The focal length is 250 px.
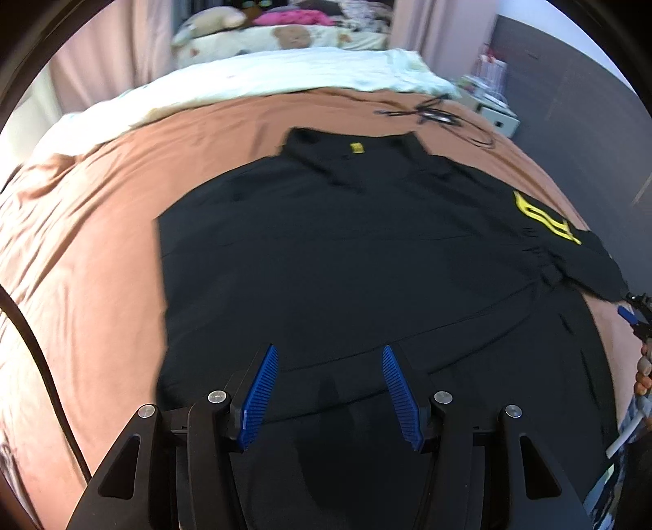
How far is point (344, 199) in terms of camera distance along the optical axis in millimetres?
291

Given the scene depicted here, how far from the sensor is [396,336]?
8.17 inches

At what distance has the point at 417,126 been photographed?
45.6 centimetres

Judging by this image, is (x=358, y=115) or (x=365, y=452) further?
(x=358, y=115)

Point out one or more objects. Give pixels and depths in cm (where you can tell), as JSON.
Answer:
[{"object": "large black shirt", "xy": [346, 252], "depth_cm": 25.0}, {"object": "brown bedspread", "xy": [89, 252]}, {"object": "pale quilt", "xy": [265, 77], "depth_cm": 51.0}, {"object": "black cable", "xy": [45, 366]}, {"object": "yellow logo", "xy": [542, 218]}]

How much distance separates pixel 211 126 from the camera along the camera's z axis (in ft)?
1.345

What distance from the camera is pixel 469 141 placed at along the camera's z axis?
0.453m

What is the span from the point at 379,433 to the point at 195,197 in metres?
0.324

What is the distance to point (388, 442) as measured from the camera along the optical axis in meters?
0.163

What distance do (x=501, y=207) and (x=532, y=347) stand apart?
0.231 metres

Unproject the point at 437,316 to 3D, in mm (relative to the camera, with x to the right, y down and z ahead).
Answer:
(103, 33, 218)

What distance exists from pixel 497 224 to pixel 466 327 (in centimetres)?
19.0

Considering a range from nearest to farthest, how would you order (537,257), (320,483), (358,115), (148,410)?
(148,410) < (320,483) < (537,257) < (358,115)

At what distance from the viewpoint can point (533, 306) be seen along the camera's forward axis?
23.0cm

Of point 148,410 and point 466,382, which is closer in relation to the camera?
point 148,410

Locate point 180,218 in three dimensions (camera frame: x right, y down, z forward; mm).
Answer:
(-176, -75, 257)

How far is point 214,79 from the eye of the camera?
0.502 meters

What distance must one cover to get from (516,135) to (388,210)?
1.560 metres
